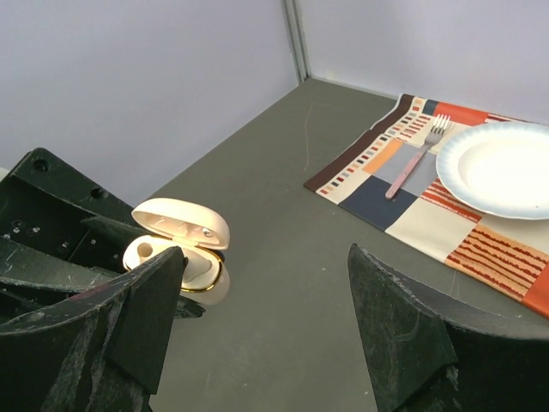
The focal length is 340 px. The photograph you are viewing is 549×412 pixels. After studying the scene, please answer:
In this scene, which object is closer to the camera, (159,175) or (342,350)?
(342,350)

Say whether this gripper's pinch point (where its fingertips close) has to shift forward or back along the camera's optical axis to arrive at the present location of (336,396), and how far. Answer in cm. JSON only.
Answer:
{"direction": "forward", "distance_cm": 22.6}

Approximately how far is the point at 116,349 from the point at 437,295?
0.087 meters

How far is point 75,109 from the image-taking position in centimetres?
59.2

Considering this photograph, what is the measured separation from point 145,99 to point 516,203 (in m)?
0.662

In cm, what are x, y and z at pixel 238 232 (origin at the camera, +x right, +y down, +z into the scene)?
(-6.1, 4.0, 57.7)

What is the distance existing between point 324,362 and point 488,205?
11.94 inches

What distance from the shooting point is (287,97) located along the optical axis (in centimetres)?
84.3

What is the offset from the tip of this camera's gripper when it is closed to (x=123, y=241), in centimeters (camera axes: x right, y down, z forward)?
(-8.9, 0.0, 5.7)

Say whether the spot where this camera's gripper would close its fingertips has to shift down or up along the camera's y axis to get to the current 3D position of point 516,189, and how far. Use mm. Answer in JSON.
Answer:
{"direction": "up", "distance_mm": 48}

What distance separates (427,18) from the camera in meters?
0.599

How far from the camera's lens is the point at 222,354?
0.440 m

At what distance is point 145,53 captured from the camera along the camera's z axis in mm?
631

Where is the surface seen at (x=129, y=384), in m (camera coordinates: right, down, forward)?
(-0.040, 0.049, 0.092)

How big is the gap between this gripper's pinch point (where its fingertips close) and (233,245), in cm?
41.7

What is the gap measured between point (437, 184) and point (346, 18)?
0.427 meters

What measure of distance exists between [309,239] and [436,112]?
36.7 cm

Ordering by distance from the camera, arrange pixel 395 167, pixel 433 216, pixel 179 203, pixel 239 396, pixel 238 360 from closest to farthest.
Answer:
pixel 179 203 < pixel 239 396 < pixel 238 360 < pixel 433 216 < pixel 395 167

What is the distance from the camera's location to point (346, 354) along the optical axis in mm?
402

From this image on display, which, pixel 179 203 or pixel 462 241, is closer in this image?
pixel 179 203

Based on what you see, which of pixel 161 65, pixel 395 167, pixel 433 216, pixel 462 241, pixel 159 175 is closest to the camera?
pixel 462 241

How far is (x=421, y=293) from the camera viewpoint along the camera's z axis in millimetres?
94

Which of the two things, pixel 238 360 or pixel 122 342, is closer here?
pixel 122 342

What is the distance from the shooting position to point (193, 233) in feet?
0.559

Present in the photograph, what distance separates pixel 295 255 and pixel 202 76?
457 millimetres

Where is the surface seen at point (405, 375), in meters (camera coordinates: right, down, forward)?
(0.034, 0.044, 0.087)

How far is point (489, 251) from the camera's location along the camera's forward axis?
1.443ft
